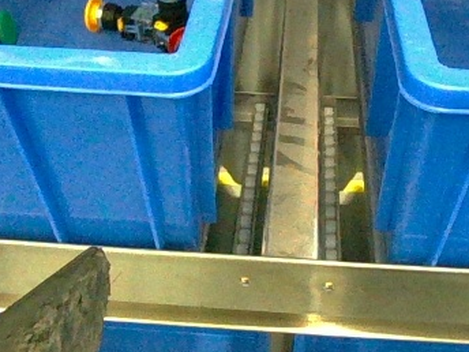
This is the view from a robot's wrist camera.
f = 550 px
Query: is there a blue bin here
Result: Yes
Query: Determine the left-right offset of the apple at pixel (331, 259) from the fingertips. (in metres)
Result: Can't see any apple
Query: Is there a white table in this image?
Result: No
